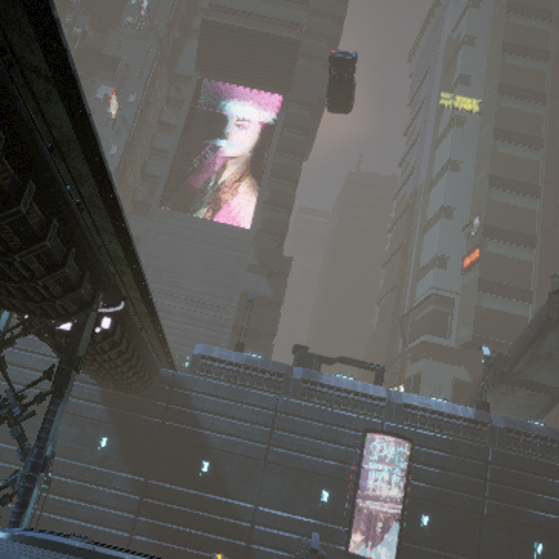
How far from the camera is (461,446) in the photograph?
27.6 metres

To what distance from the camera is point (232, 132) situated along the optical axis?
6602cm

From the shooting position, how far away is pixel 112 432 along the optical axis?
25367 mm

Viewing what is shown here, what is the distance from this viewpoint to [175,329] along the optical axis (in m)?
39.0

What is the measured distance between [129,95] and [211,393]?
112 feet

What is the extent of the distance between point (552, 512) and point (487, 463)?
4.03 m

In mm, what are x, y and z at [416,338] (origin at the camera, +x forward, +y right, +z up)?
(54965, 14741, -6749)

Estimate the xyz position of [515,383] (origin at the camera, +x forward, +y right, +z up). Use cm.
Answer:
(3312, 1518, -695)

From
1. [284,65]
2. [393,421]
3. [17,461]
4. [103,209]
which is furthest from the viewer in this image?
[284,65]

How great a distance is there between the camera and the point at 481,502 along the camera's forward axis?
87.3 ft

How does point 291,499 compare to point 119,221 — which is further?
point 291,499

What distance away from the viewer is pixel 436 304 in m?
53.1

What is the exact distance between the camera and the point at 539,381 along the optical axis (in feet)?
109

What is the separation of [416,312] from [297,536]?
1453 inches

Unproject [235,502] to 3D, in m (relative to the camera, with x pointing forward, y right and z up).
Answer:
(24.77, -2.35, -11.87)

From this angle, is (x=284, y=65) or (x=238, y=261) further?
(x=284, y=65)

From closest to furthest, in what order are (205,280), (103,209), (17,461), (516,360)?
(103,209) → (17,461) → (516,360) → (205,280)

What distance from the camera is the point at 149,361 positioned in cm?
2308

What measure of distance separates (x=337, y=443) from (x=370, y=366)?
21.7 ft

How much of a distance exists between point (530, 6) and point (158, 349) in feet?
213

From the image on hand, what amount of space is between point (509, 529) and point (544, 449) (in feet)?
16.6

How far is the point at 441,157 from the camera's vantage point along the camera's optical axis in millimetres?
62121

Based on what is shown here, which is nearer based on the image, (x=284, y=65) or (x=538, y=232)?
(x=284, y=65)
